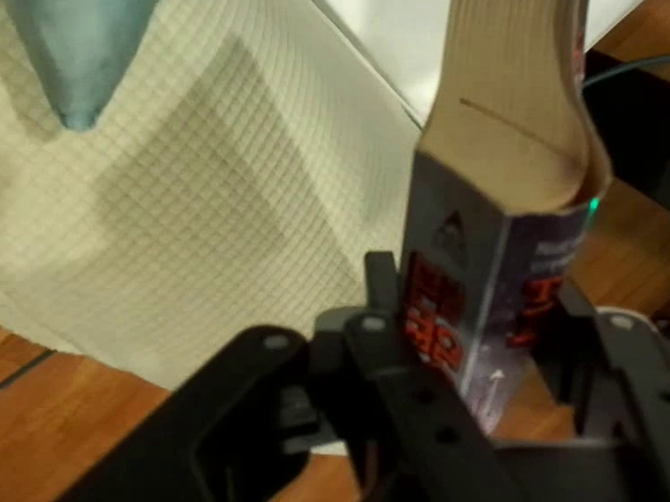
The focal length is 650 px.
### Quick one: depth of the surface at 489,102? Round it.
It's 5 inches away.

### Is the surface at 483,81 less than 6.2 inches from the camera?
Yes

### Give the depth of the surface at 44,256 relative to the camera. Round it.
The depth is 12 inches.

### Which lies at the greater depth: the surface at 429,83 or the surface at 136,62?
The surface at 429,83 lies farther out.

